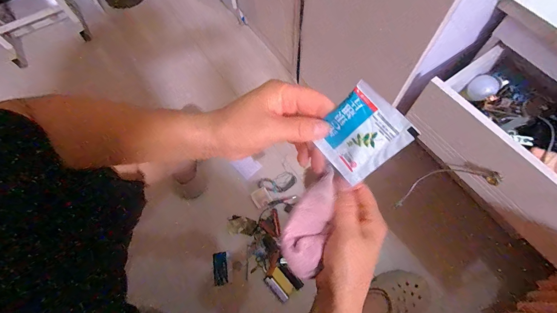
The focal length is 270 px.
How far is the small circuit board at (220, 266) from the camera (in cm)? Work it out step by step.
Endpoints: (219, 252), (221, 286)
Actual span ~ 9.4 cm
Apparent span = sqrt((221 - 219)**2 + (286 - 252)**2) = 34 px
Depth = focal length * actual span / apparent span = 270 * 9.4 / 34 = 74.6 cm
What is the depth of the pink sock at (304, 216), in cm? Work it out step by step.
Endpoints: (329, 166), (302, 280)
Actual span ~ 11.0 cm
Apparent span = sqrt((329 - 302)**2 + (280 - 166)**2) = 117 px
Depth = focal length * actual span / apparent span = 270 * 11.0 / 117 = 25.4 cm
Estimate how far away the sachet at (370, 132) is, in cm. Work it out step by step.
Endpoints: (333, 168), (394, 107)
Actual span ~ 7.5 cm
Apparent span = sqrt((394 - 333)**2 + (168 - 107)**2) = 86 px
Depth = focal length * actual span / apparent span = 270 * 7.5 / 86 = 23.5 cm
